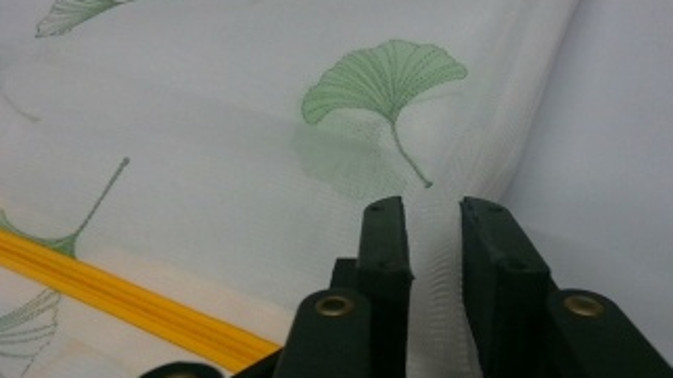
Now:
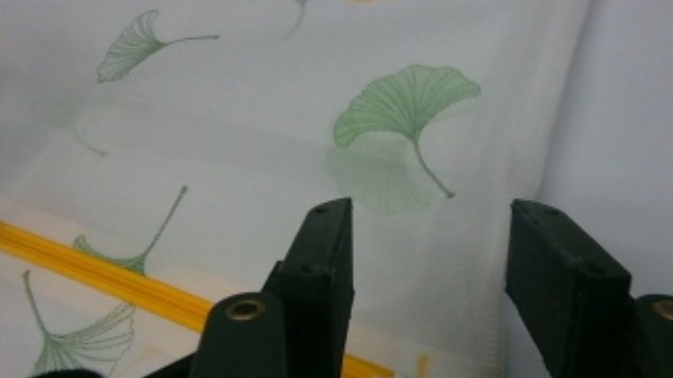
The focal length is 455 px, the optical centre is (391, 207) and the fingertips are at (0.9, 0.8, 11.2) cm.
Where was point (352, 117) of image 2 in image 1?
[323, 92]
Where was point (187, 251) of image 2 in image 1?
[125, 232]
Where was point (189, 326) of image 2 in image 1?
[123, 319]
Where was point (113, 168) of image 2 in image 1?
[45, 135]
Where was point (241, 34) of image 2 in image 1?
out of view
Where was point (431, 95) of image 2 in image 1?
[413, 73]
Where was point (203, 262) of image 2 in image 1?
[144, 245]
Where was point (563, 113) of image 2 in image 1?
[551, 102]
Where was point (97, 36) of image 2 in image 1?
out of view
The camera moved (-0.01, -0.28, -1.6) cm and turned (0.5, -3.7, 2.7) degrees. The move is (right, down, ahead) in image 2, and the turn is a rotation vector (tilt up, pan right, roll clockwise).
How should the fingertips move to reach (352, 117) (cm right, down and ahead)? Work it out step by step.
Same point in image 1: (323, 92)
Lens distortion: small
Corrected for the turn = (323, 92) rotated by (-0.5, 3.7, -2.7) degrees = (348, 100)
Parallax in y = 100 - 117 = -17 px
Pixels from centre = 100 - 207 = -107 px
Depth = (focal length × move down - pixels from centre × move ahead) / parallax = (455 × (-0.28) - (-107) × (-1.6)) / (-17) = (-127.4 - 171.2) / (-17) = -298.6 / (-17) = 17.6 cm
Right of the camera = (x - centre x) × depth / focal length = (352 - 391) × 17.6 / 455 = -1.5 cm
Down from the camera = (y - centre y) × depth / focal length = (117 - 207) × 17.6 / 455 = -3.5 cm
Offset = (right, down, depth) - fingertips = (-1.5, -3.5, 17.6) - (0.9, 0.8, 11.2) = (-2.4, -4.3, 6.4) cm
Between the fingers? no
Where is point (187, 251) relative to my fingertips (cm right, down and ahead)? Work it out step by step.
Same point in image 1: (125, 232)
Lens distortion: small
Corrected for the turn = (125, 232) rotated by (-0.5, 3.7, -2.7) degrees = (164, 246)
Parallax in x = 164 - 187 = -23 px
Pixels from centre = 164 - 391 = -227 px
Depth = (focal length × move right - pixels from centre × move ahead) / parallax = (455 × (-0.01) - (-227) × (-1.6)) / (-23) = (-4.55 - 363.2) / (-23) = -367.75 / (-23) = 16.0 cm
Right of the camera = (x - centre x) × depth / focal length = (187 - 391) × 16.0 / 455 = -7.2 cm
Down from the camera = (y - centre y) × depth / focal length = (251 - 207) × 16.0 / 455 = 1.5 cm
Offset = (right, down, depth) - fingertips = (-7.2, 1.5, 16.0) - (0.9, 0.8, 11.2) = (-8.1, 0.7, 4.8) cm
Between the fingers? no
